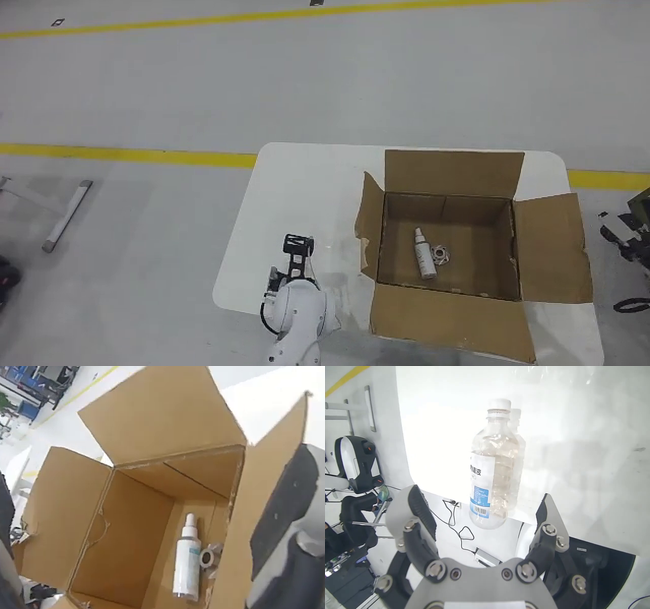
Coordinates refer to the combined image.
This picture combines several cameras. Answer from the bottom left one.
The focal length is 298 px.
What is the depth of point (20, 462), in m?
2.393
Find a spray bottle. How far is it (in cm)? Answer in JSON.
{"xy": [186, 560], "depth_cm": 47.5}
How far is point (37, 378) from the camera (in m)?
5.993
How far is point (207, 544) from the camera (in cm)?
49.4
